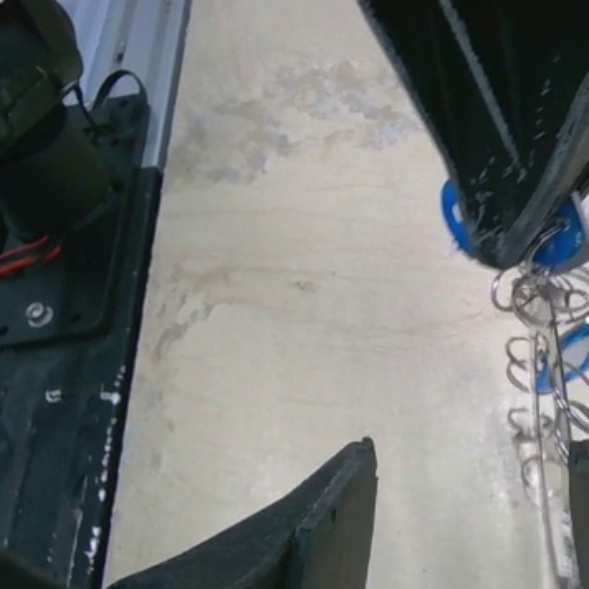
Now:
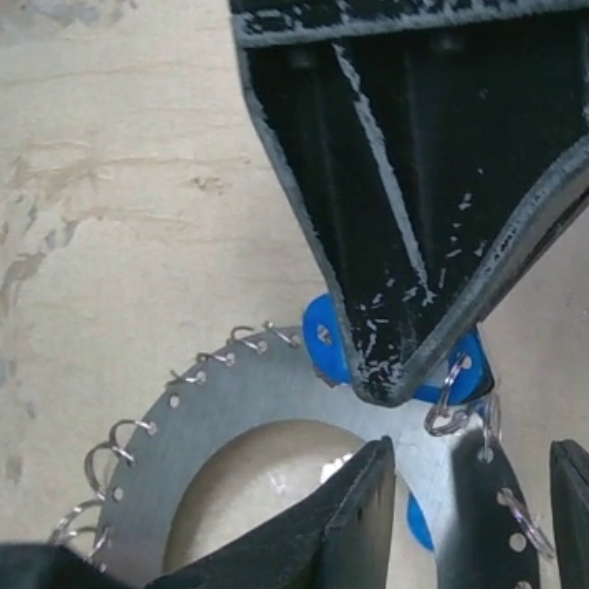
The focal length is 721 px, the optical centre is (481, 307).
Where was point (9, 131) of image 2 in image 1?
[170, 246]
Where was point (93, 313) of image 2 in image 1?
[220, 364]
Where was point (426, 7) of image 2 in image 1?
moved
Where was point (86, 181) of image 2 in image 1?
[222, 280]
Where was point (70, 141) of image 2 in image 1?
[213, 254]
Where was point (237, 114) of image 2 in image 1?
[329, 241]
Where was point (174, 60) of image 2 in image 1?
[289, 208]
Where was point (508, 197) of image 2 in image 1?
moved
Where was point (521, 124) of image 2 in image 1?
moved
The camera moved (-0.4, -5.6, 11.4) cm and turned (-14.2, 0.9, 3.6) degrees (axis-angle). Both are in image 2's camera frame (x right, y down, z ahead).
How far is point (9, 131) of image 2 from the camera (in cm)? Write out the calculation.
In image 1: (170, 246)
Lens distortion: too large to triangulate
Depth ~ 28.7 cm
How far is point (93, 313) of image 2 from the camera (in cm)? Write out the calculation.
In image 1: (220, 364)
Lens distortion: small
Without the rotation = (220, 364) rotated by (14.2, -0.9, -3.6) degrees = (203, 201)
Shift in y = 201 - 313 = -112 px
Pixels from centre = 201 - 307 = -106 px
Depth = (focal length * move down - pixels from centre * move ahead) / shift = (721 * (-5.6) - (-106) * 11.4) / (-112) = (-4037.6 - (-1208.4)) / (-112) = -2829.2 / (-112) = 25.3 cm
